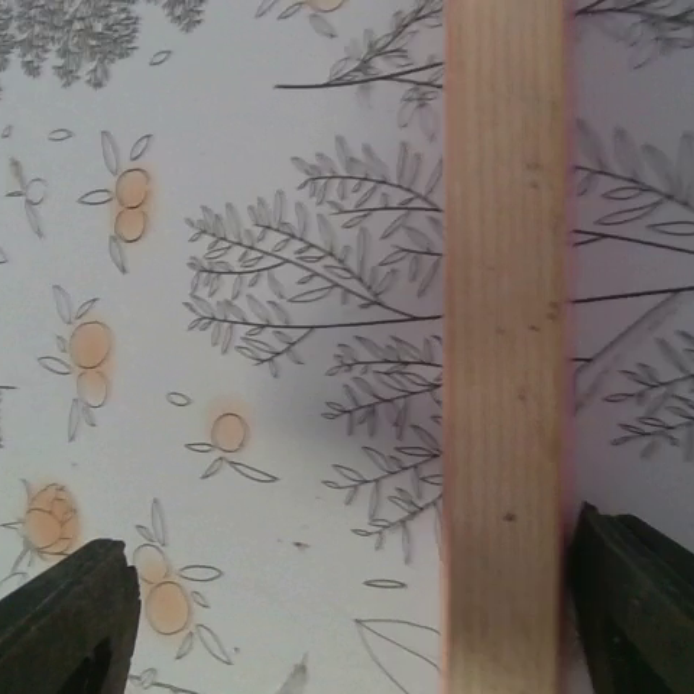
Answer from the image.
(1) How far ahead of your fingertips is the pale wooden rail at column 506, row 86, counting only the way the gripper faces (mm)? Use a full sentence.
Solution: Ignoring sideways offset, the pale wooden rail at column 506, row 86 is ahead of the fingertips along the tool axis by 29 millimetres.
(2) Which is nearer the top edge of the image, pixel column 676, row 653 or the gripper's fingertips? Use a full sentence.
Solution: The gripper's fingertips are closer to the top edge than pixel column 676, row 653.
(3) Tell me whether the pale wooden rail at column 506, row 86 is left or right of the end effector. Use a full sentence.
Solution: With respect to the fingers, the pale wooden rail at column 506, row 86 is located on the right.
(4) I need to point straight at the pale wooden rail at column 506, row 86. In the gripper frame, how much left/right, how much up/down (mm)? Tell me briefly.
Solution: Shift 22 millimetres right and 68 millimetres up.
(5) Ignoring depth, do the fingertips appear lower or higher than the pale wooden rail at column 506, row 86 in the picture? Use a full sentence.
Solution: In the picture, the fingertips appear lower than the pale wooden rail at column 506, row 86.
